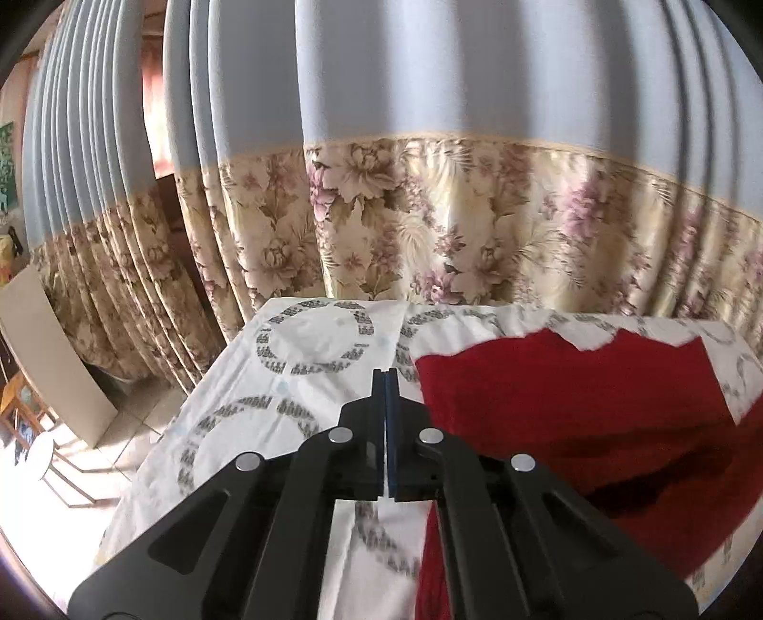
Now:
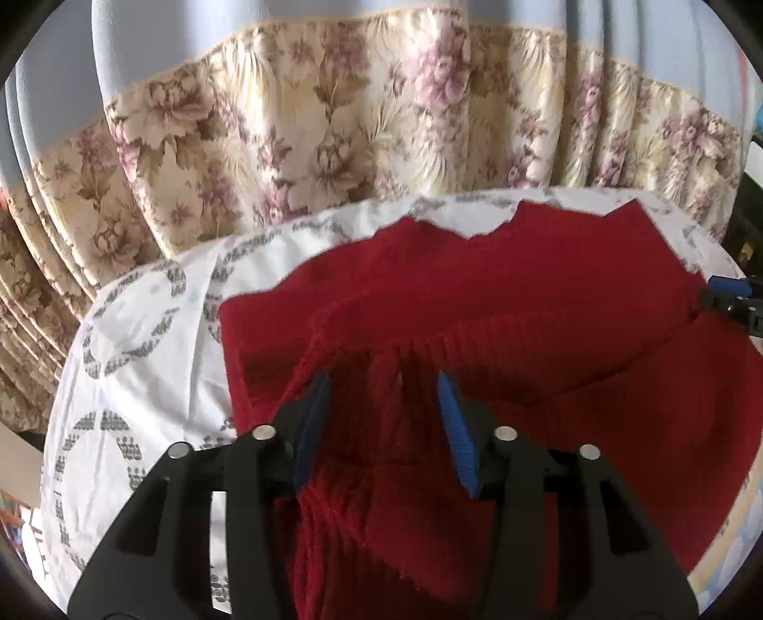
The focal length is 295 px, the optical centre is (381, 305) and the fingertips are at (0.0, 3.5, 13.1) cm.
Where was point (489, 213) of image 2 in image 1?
[597, 333]
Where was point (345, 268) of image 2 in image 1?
[507, 356]
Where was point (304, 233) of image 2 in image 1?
[473, 320]
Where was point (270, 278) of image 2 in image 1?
[447, 346]
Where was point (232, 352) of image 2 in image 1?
[437, 390]
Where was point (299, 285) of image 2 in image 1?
[477, 360]
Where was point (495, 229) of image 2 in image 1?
[599, 347]
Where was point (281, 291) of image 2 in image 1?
[468, 361]
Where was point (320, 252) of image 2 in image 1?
[487, 339]
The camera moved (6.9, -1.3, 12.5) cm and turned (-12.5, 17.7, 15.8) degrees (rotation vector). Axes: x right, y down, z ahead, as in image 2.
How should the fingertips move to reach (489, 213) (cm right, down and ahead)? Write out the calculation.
In image 1: (597, 333)
Lens distortion: too large to triangulate
Depth by eye ≈ 29.4 cm
Right of the camera ≈ 11.8 cm
Down from the camera ≈ -10.0 cm
Offset = (right, down, depth) − fingertips = (11.8, -10.0, 29.4) − (0.0, 3.5, 13.1) = (11.8, -13.5, 16.3) cm
Is that point where the fingertips would close? no
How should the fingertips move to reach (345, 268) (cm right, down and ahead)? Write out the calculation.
In image 1: (507, 356)
Lens distortion: too large to triangulate
Depth by eye ≈ 21.7 cm
Right of the camera = (x − centre x) × depth / focal length = (345 − 381) × 21.7 / 295 = -2.6 cm
Down from the camera = (y − centre y) × depth / focal length = (268 − 305) × 21.7 / 295 = -2.7 cm
Offset = (right, down, depth) − fingertips = (-2.6, -2.7, 21.7) − (0.0, 3.5, 13.1) = (-2.6, -6.2, 8.6) cm
Is that point where the fingertips would close? no
